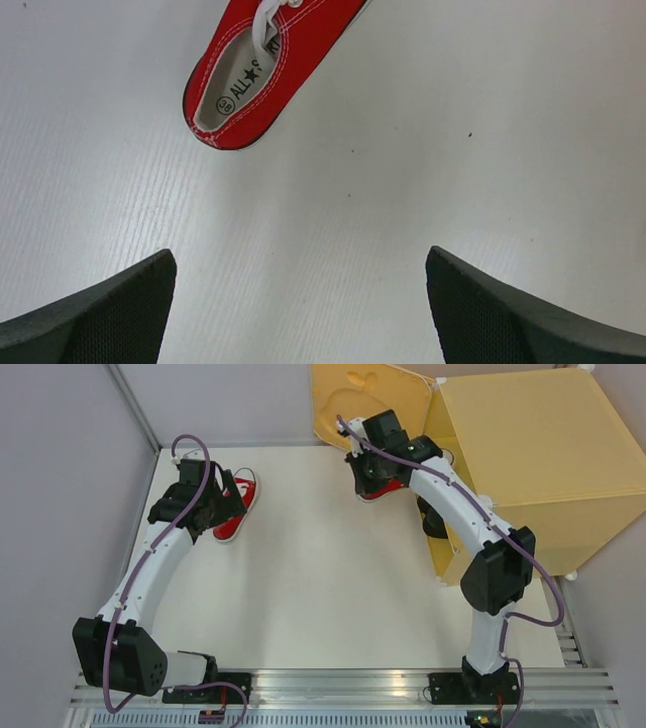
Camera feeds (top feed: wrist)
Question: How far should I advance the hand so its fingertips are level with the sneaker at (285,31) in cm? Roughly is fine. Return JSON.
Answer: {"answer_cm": 17}

